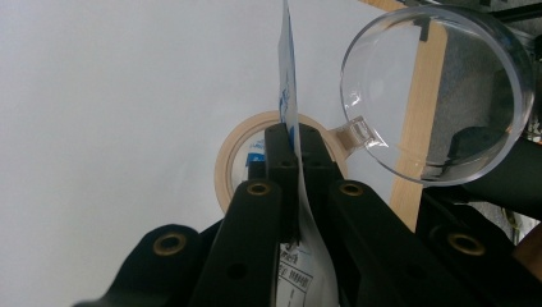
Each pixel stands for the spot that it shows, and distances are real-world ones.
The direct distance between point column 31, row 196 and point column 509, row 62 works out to 0.307 m.
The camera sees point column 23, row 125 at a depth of 0.231 m.
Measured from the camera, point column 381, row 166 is 0.277 m away.
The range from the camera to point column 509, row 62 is 0.085 m.
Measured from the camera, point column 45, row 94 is 0.238 m away.
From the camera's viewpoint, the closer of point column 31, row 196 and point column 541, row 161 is point column 31, row 196.
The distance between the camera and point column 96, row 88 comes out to 0.245 m.
